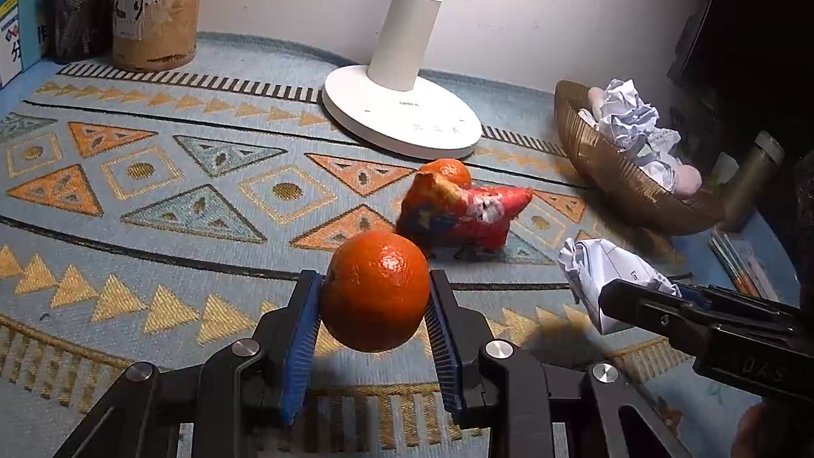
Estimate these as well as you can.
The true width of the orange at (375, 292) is 31 millimeters.
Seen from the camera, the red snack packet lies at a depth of 196 millimeters.
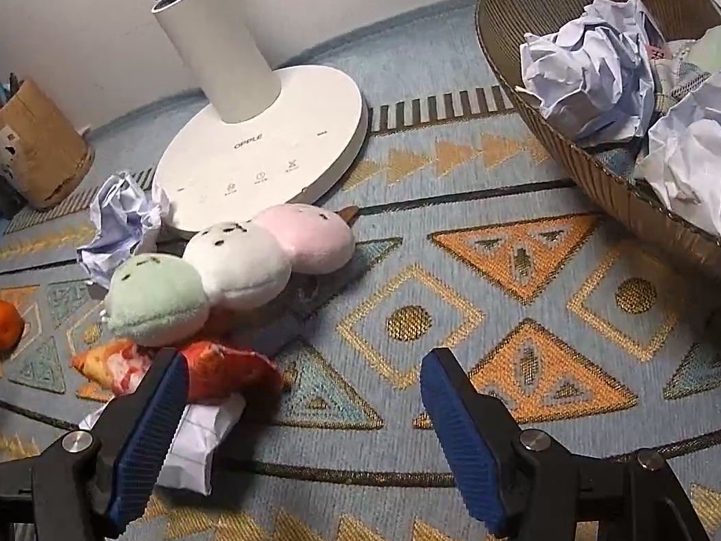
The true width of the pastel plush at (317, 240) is 37 millimeters.
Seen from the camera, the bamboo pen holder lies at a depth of 344 millimeters.
